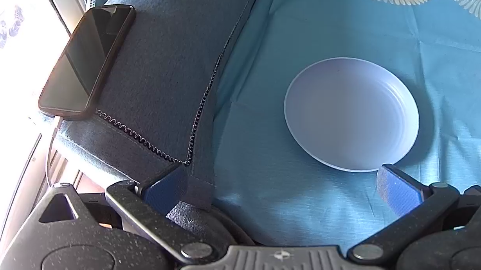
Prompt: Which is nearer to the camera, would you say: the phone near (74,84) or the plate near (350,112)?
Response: phone

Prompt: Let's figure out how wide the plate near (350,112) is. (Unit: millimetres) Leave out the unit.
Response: 194

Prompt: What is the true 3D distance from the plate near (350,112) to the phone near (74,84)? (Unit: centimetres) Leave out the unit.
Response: 35.9

